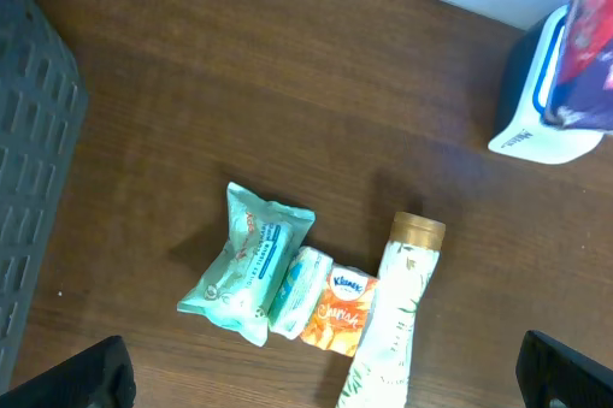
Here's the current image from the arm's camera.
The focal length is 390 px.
### How far laterally do the gripper fingers have to travel to be aligned with the orange Kleenex pack located at [332, 331]?
right by 0.005 m

### Estimate the distance between the camera and the mint wipes pack located at [231, 296].
A. 0.163 m
B. 0.319 m
B.

### Lateral shift needed to align the end effector with the mint wipes pack located at [231, 296]?
A. right by 0.078 m
B. left by 0.078 m
B.

### How far must the end effector move forward until its tips are level with the orange Kleenex pack located at [332, 331]?
A. 0.050 m
B. 0.384 m
C. 0.099 m
D. 0.195 m
D.

